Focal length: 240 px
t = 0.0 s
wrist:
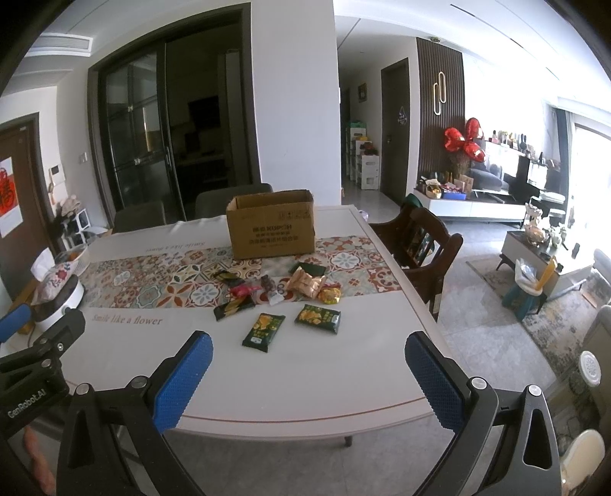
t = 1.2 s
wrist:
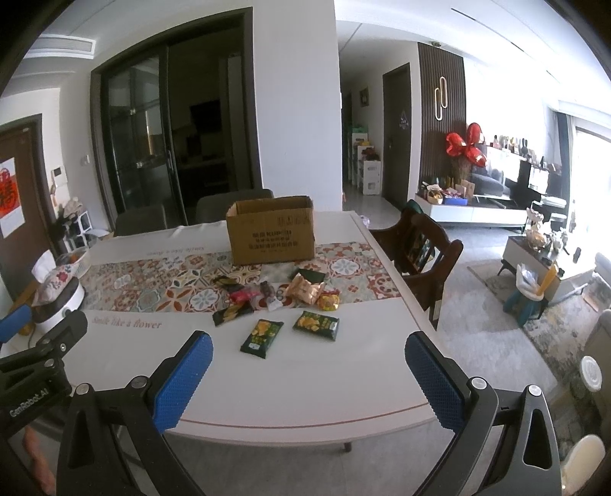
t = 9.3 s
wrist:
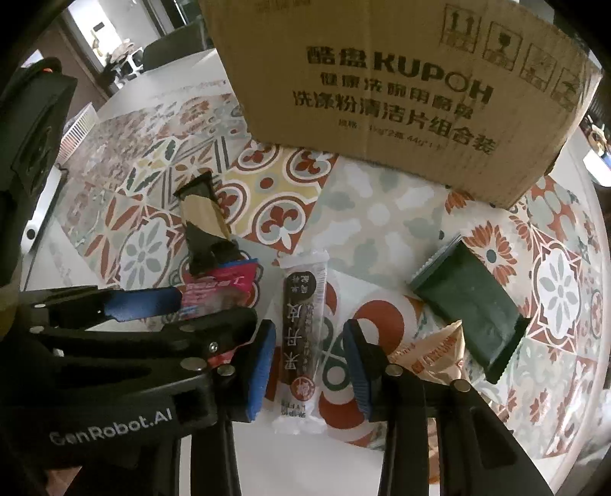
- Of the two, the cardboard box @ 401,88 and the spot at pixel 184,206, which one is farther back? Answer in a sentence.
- Ranking the cardboard box @ 401,88 and the spot at pixel 184,206 by depth, the farther comes out as the spot at pixel 184,206.
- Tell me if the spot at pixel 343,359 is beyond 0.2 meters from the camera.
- no
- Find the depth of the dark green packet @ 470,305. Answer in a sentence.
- From the lens, the dark green packet @ 470,305 is about 0.11 meters away.
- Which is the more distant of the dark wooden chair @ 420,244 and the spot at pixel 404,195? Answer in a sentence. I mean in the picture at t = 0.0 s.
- Of the dark wooden chair @ 420,244 and the spot at pixel 404,195, the camera is farther from the spot at pixel 404,195.
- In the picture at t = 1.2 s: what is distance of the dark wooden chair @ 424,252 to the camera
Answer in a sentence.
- From where the picture was taken, the dark wooden chair @ 424,252 is about 0.77 meters away.
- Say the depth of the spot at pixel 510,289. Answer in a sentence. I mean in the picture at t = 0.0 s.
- The camera sees the spot at pixel 510,289 at a depth of 1.28 meters.
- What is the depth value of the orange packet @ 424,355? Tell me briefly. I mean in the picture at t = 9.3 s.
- The orange packet @ 424,355 sits 0.10 meters from the camera.
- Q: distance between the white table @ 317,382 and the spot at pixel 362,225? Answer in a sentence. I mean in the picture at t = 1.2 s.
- The white table @ 317,382 and the spot at pixel 362,225 sit about 0.65 meters from each other.
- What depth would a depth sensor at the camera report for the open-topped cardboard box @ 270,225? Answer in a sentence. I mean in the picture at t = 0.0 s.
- The distance from the camera to the open-topped cardboard box @ 270,225 is 0.60 meters.
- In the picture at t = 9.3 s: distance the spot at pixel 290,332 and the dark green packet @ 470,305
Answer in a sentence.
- From the spot at pixel 290,332 to the dark green packet @ 470,305 it is 0.11 meters.
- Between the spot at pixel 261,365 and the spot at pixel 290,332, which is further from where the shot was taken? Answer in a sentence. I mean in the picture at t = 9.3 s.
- Depth comparison of the spot at pixel 290,332 and the spot at pixel 261,365: the farther is the spot at pixel 290,332.
